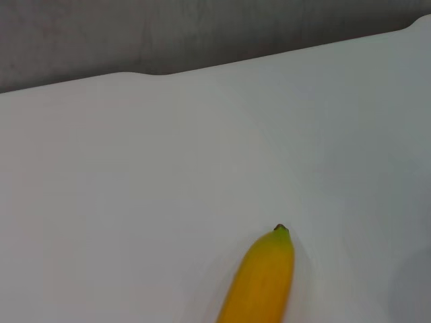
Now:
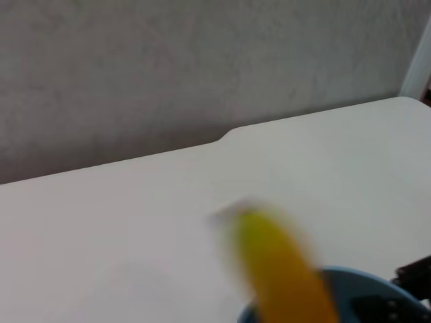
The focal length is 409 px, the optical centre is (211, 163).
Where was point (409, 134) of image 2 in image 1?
out of view
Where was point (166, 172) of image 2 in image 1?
[349, 66]
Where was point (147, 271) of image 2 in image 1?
[347, 154]
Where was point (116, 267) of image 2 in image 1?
[313, 150]
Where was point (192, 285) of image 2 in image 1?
[401, 169]
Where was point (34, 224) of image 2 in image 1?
[226, 111]
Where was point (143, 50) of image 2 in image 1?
out of view
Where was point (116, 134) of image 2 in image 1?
[290, 30]
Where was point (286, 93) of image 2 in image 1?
out of view
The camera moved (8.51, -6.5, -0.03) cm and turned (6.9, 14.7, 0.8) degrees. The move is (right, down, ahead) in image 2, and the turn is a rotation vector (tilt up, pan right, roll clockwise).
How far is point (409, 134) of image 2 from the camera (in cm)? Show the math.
Same point in image 1: out of view, so can't triangulate
Estimated depth ≈ 65.2 cm
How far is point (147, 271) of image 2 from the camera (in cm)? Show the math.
Same point in image 1: (347, 154)
Lens distortion: small
With the camera's turn undone = (347, 154) rotated by (-6.9, -14.7, -0.8) degrees = (238, 202)
Disparity in x = 238 − 147 = 91 px
Pixels from centre = 238 − 211 = 27 px
Depth = (focal length × move right − pixels from centre × move ahead) ÷ disparity = (409 × 8.51 − 27 × (-0.03)) ÷ 91 = (3480.59 − (-0.81)) ÷ 91 = 3481.4 ÷ 91 = 38.3 cm
